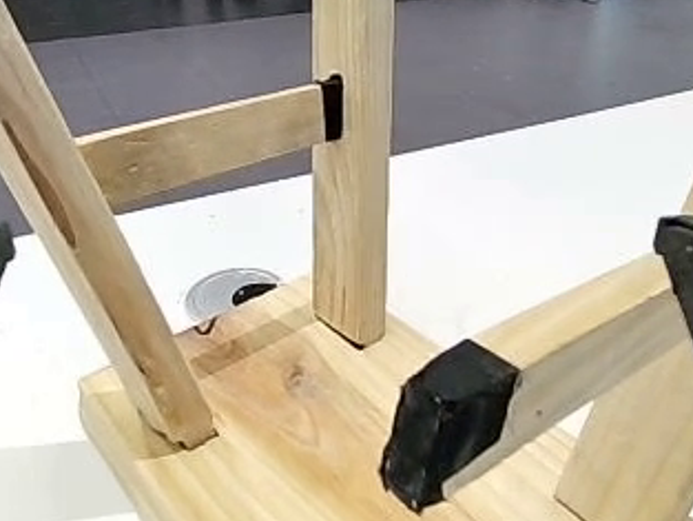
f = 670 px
What depth does the camera see the surface at (669, 422) at?
Approx. 20.2 cm
Can you see whether the surface at (643, 278) or the surface at (215, 127) is farther from the camera?
The surface at (215, 127)
Who's closer to the camera, the surface at (368, 378) or the surface at (640, 433)?
The surface at (640, 433)
whether the surface at (649, 342) is farther from the viewer than the surface at (629, 502)
No
The surface at (669, 422) is how far from the surface at (643, 278)?
Approx. 9.0 cm
Could you tell me how far apart the surface at (649, 342) and the surface at (215, 127) really are?
Approx. 17.2 cm
